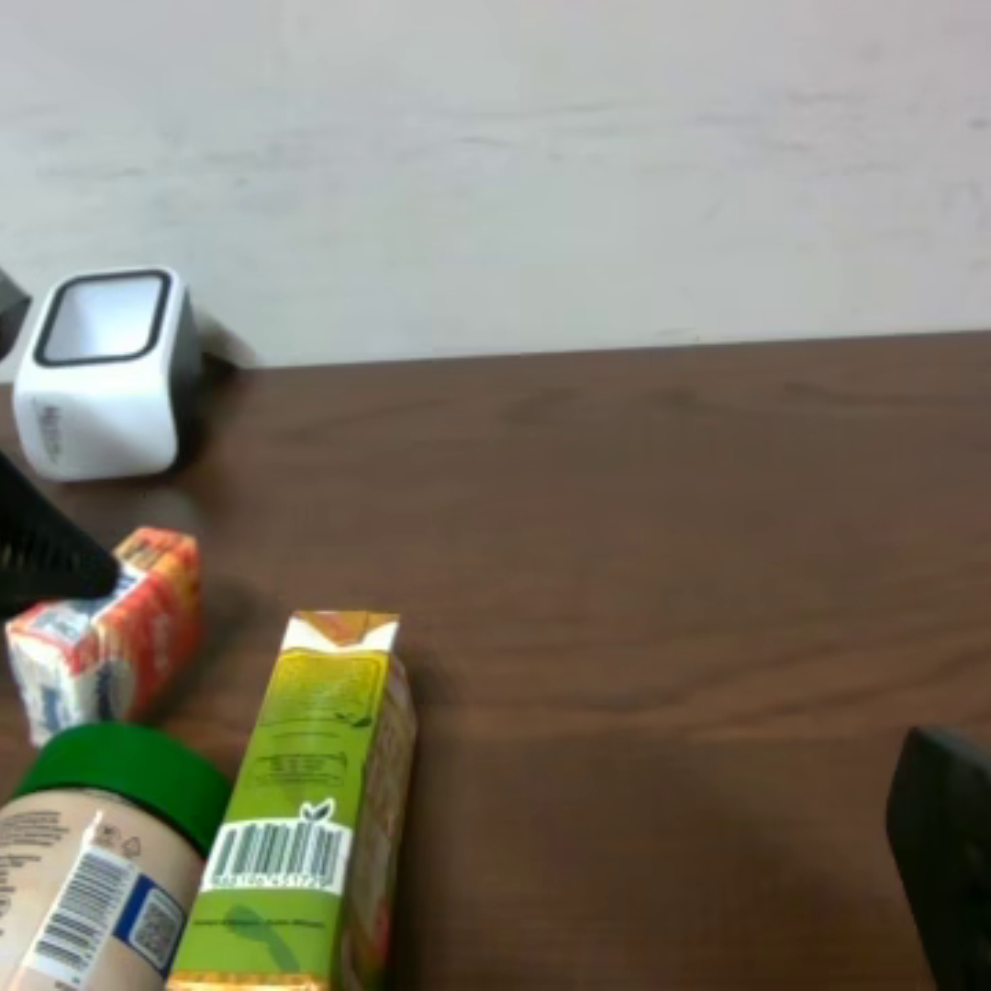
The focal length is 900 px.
end effector tip to the jar at (111, 816) distance - 6.3 in
